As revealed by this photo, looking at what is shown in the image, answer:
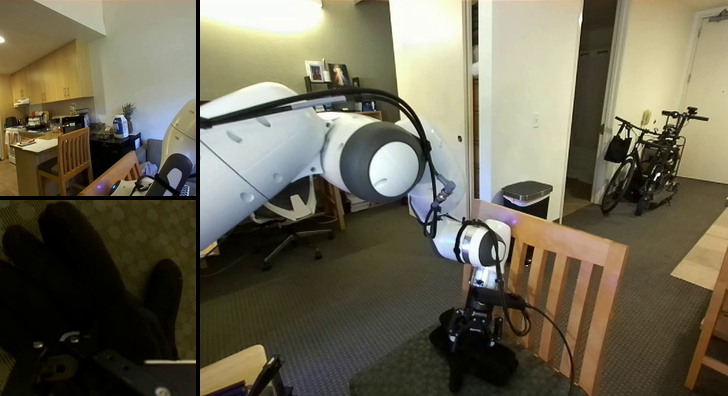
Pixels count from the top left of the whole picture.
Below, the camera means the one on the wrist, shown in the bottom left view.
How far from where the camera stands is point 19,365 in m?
0.096

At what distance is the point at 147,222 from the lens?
217mm

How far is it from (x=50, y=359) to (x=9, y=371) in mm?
76

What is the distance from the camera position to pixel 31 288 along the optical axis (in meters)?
0.138

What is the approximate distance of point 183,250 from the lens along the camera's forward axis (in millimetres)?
233

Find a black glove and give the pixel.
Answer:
(69, 254)

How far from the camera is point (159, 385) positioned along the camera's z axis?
0.228ft

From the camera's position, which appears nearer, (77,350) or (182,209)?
(77,350)

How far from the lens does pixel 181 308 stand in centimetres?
22.5

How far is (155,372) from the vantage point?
0.265 ft

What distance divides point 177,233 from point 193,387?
0.199 m

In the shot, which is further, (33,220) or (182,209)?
(182,209)

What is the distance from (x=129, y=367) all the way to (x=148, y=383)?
0.014 meters

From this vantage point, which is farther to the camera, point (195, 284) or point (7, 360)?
point (195, 284)

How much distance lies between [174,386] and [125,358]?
0.025 meters

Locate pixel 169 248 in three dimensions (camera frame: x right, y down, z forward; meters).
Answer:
(0.083, -0.057, 0.225)

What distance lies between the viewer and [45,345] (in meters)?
0.109

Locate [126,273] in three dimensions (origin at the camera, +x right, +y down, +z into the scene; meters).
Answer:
(0.030, -0.025, 0.204)
